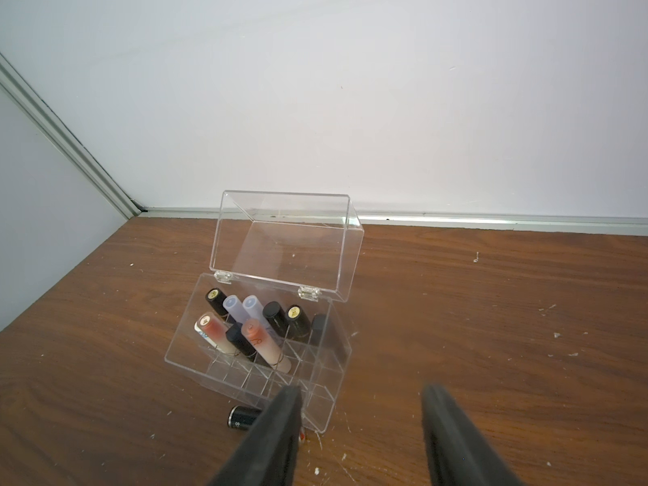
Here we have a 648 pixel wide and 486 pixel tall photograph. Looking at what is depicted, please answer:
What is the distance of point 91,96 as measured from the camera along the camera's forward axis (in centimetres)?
54.6

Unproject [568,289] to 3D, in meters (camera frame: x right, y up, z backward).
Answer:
(0.306, -0.054, -0.312)

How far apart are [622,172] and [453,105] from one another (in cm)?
21.6

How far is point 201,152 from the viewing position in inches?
21.72

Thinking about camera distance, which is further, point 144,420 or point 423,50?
point 144,420

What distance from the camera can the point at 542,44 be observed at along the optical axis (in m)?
0.26

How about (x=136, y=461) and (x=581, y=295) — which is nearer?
(x=581, y=295)

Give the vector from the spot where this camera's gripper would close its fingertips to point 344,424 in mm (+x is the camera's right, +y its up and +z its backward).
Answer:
(13, -128, -190)

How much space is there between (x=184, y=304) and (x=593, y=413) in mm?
551

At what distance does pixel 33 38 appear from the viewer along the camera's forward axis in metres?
0.50

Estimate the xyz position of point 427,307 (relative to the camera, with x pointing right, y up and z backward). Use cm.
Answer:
(13.9, -8.0, -34.9)

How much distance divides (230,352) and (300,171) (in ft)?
0.98

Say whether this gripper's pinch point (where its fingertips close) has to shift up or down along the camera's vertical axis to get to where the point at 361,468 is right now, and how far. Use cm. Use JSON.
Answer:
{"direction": "down", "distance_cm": 14.9}

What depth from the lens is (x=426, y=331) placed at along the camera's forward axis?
1.074 feet

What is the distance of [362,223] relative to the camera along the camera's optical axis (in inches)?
19.76

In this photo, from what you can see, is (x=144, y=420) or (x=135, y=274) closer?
(x=144, y=420)

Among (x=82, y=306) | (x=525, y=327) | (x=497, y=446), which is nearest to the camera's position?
(x=497, y=446)

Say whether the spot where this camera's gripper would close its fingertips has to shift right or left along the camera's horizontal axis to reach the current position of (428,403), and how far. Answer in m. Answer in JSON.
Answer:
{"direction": "right", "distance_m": 0.024}

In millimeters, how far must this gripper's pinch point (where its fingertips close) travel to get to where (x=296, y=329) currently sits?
218

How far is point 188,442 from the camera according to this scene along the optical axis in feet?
1.06

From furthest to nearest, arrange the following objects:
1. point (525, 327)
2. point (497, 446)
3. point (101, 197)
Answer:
point (101, 197) > point (525, 327) > point (497, 446)

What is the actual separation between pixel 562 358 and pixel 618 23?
1.016 ft

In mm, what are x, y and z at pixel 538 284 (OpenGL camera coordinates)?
(277, -51, -326)

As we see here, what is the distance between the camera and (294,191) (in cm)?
53.4

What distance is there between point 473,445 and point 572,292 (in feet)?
1.20

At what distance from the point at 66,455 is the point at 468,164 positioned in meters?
0.62

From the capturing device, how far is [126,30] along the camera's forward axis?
42.8 cm
